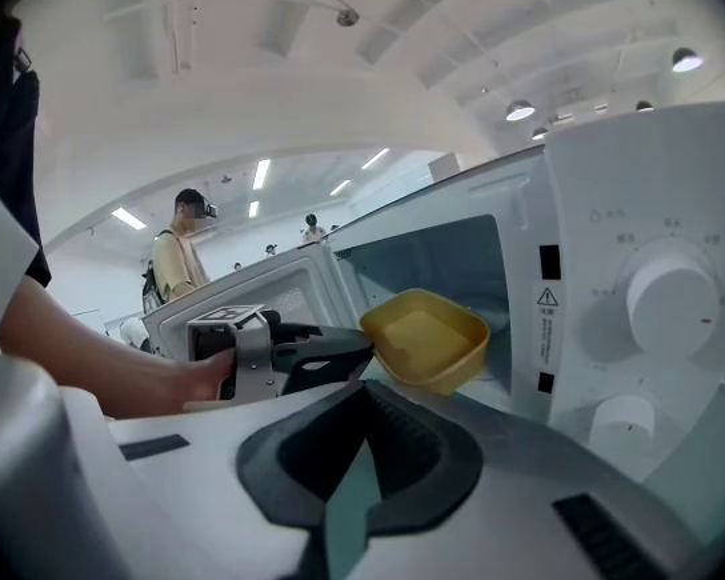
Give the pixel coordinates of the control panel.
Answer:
(664, 296)

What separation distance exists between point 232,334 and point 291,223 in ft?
18.86

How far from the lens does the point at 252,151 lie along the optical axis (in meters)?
1.61

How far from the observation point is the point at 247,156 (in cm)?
162.0

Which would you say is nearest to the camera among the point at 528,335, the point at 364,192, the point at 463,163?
the point at 528,335

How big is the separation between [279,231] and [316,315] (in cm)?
546.6

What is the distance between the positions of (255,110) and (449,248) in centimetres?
249.8

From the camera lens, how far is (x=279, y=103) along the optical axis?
164.9cm

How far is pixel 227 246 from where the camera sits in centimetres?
454.8

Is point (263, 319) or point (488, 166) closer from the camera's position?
point (488, 166)

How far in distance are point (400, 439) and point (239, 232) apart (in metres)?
5.78

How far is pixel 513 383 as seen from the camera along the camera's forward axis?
15.0cm

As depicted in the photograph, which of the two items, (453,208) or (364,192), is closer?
(453,208)

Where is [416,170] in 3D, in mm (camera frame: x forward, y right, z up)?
(4724, 1423, 3175)

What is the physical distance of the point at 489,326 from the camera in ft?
0.90

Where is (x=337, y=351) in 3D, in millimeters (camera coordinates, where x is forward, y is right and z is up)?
(190, -24, -59)

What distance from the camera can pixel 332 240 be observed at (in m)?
0.33

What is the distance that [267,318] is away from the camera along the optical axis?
190 mm
